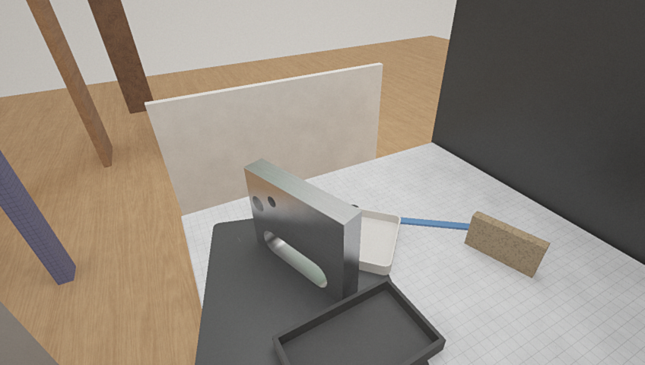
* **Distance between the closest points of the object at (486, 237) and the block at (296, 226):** 8.9 inches
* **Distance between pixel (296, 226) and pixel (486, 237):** 12.8 inches
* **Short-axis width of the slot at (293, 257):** 1.9 inches
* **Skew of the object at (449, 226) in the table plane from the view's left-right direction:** 10°
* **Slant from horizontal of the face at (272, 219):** 90°
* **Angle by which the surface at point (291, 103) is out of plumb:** 0°
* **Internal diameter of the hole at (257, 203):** 1.1 inches
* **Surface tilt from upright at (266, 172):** 90°
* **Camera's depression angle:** 34°
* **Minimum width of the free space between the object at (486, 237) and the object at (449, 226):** 0.9 inches
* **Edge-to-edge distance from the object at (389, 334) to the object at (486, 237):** 7.1 inches
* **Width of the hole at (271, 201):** 0.8 inches
